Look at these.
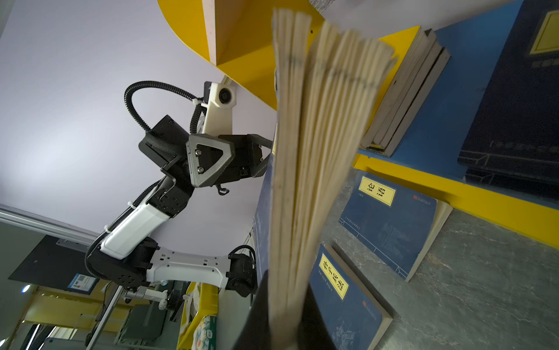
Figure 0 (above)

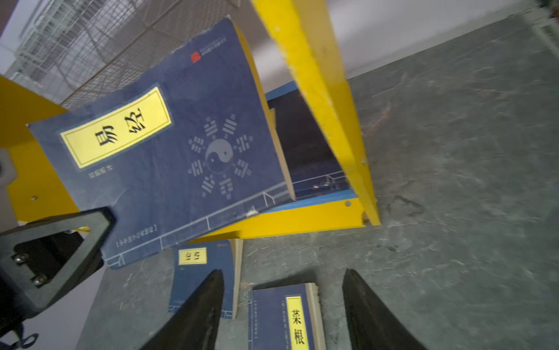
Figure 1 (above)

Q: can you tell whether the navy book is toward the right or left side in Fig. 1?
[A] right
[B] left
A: B
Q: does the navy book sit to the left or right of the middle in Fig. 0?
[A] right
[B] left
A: A
